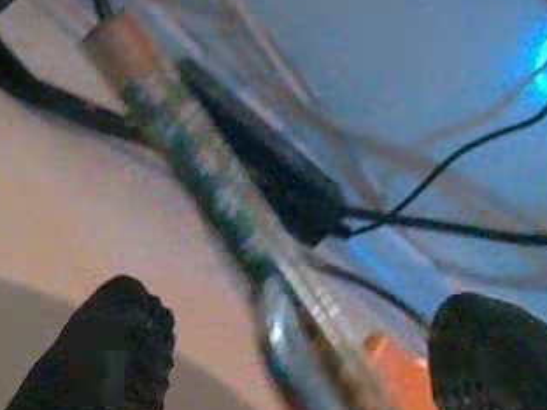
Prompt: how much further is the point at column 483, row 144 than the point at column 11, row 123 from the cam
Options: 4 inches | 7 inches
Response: 7 inches

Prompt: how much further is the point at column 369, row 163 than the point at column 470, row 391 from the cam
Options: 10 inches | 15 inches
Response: 15 inches

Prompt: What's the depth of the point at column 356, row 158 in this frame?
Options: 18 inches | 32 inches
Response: 18 inches

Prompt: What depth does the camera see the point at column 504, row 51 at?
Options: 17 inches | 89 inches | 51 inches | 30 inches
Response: 17 inches

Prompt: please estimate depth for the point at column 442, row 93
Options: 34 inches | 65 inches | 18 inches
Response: 18 inches

